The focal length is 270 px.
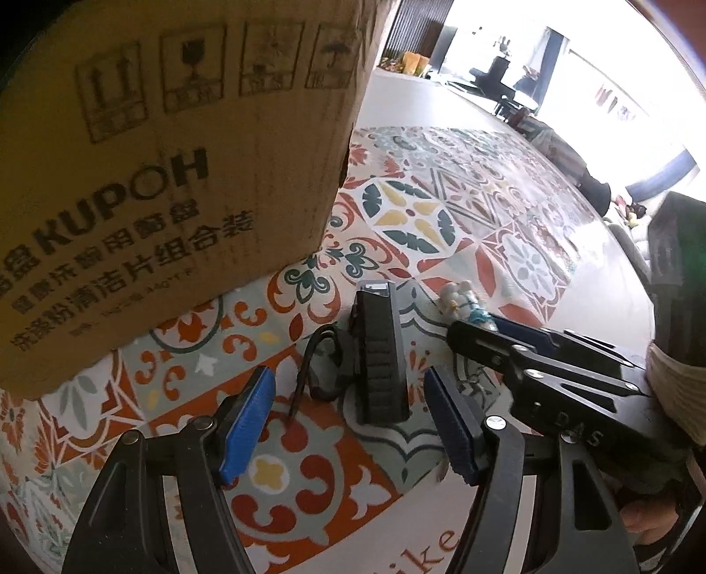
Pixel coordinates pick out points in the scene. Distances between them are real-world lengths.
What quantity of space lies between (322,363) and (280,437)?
43 millimetres

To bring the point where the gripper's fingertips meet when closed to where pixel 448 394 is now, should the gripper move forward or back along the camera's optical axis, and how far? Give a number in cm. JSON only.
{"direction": "back", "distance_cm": 4.0}

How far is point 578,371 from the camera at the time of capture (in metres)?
0.08

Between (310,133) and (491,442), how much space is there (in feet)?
0.39

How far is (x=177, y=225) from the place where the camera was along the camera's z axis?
0.262 feet

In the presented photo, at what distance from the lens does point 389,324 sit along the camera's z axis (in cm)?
12.6

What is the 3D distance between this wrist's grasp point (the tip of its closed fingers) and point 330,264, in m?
0.07

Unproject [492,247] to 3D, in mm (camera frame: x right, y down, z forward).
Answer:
(130, -48, 221)

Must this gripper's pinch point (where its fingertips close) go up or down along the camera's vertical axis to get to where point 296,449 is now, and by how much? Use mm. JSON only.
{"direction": "down", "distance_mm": 36}

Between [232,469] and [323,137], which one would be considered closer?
[232,469]

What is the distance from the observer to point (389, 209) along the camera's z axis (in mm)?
210

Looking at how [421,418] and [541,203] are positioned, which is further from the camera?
[541,203]

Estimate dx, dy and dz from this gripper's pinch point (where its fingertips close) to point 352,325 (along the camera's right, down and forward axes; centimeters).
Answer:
(0.2, -2.2, 0.7)

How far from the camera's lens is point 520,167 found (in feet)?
1.22

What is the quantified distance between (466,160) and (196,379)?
14.72 inches

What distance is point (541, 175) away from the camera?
0.40m

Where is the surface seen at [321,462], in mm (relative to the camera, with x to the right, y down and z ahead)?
(-14, 78, 113)

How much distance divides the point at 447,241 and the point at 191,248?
0.605ft

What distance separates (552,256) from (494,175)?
0.452 ft

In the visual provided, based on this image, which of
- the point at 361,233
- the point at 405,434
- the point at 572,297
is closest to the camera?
the point at 405,434

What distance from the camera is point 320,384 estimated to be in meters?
0.13

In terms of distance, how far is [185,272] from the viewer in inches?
4.04

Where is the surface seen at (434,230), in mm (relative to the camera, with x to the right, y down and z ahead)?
(70, -58, 211)

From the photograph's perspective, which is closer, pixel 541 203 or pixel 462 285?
pixel 462 285

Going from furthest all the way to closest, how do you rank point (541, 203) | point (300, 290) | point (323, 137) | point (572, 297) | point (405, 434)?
point (541, 203) → point (572, 297) → point (300, 290) → point (405, 434) → point (323, 137)

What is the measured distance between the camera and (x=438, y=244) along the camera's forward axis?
0.20 metres

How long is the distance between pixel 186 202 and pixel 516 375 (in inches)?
5.34
